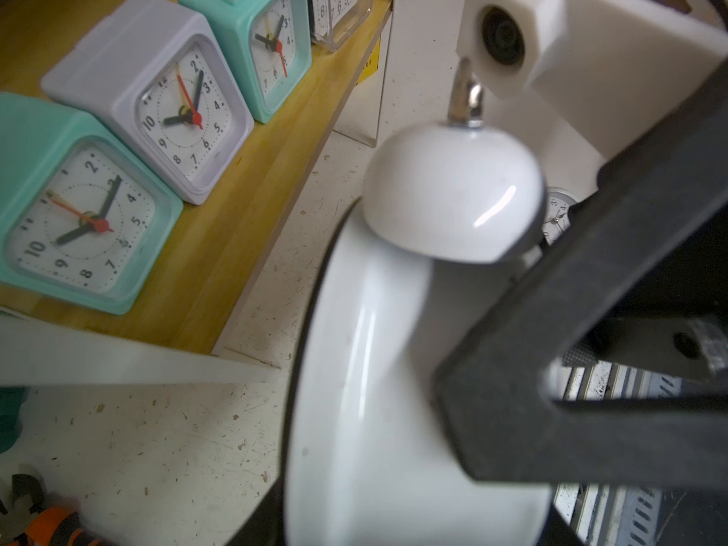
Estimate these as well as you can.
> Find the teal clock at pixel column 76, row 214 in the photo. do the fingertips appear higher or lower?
In the photo, the fingertips appear lower than the teal clock at pixel column 76, row 214.
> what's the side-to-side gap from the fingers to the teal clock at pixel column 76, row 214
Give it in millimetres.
Roughly 126 millimetres left for the teal clock at pixel column 76, row 214.
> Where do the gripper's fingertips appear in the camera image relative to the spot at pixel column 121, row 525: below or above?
The gripper's fingertips appear above the spot at pixel column 121, row 525 in the camera image.
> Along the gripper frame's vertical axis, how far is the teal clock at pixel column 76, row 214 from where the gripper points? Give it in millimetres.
The up/down offset of the teal clock at pixel column 76, row 214 from the tool axis, in the gripper frame, is 54 millimetres up.
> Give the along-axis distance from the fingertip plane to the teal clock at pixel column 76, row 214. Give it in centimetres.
Something like 5.1 centimetres.
